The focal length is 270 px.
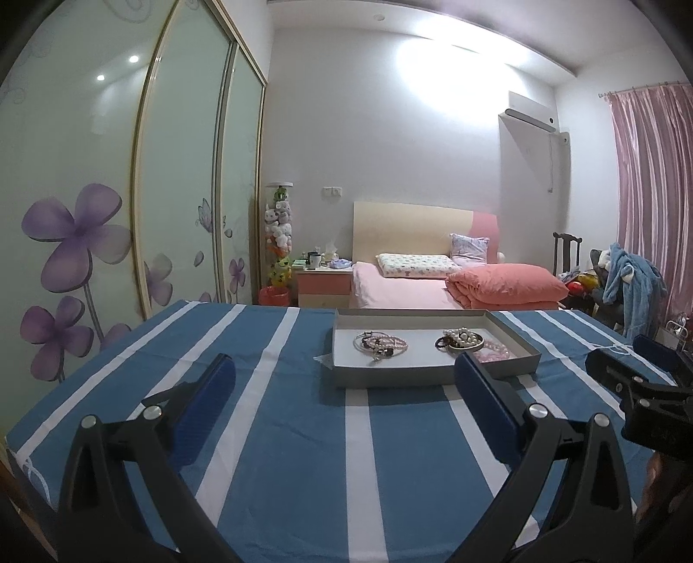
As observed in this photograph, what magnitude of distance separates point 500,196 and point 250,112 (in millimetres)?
2497

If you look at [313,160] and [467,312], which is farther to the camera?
[313,160]

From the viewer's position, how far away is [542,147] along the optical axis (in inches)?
85.14

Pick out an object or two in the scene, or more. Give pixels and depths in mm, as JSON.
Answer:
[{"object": "shallow grey tray", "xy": [390, 376], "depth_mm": 313}]

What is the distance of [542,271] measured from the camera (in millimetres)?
1319

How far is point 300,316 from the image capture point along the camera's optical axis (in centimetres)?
54.1

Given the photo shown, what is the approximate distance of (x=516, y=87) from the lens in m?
1.970

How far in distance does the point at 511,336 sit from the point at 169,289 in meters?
1.268

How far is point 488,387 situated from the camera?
0.265 feet

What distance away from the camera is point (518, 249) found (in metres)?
2.454

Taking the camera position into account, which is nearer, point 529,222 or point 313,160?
point 313,160

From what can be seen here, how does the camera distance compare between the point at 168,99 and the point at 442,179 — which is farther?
the point at 442,179

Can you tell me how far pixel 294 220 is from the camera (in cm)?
233.8

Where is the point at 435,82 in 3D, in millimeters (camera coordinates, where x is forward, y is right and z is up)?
(2006, 902, 2005)

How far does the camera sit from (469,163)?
2.234 meters

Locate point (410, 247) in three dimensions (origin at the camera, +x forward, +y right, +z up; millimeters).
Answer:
(2346, 584, 320)

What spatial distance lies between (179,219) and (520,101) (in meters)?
3.272

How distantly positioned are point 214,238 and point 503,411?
1.694 metres
